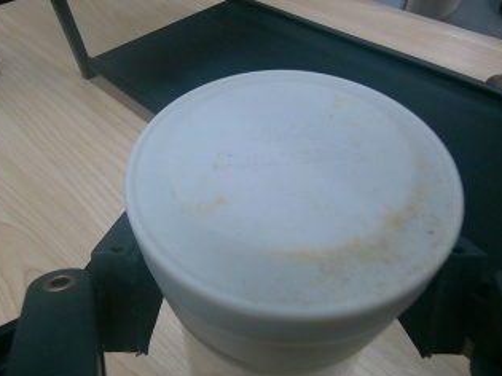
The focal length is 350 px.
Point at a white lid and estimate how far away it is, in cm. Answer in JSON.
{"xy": [294, 187], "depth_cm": 6.5}
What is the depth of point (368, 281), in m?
0.053
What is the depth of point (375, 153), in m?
0.070
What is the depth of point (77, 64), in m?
0.336
